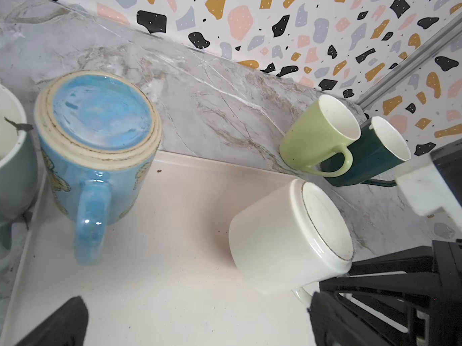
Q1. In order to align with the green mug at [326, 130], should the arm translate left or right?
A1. right

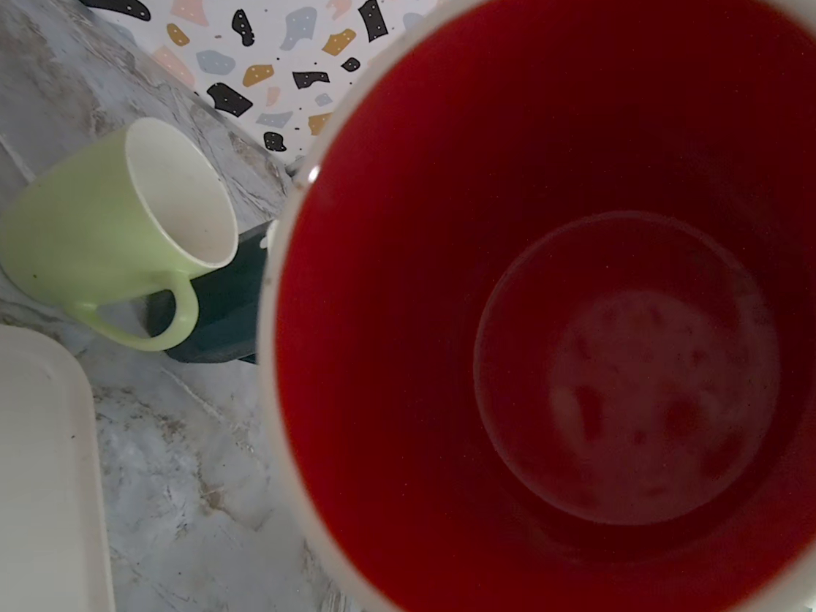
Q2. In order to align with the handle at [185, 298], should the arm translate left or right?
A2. left

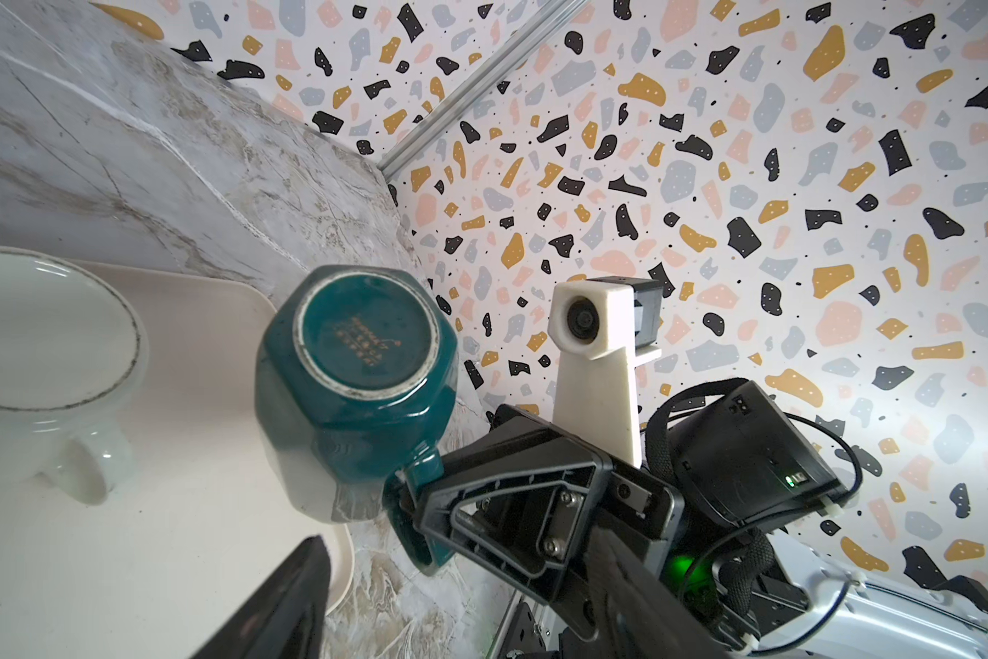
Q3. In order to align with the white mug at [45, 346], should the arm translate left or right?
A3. left

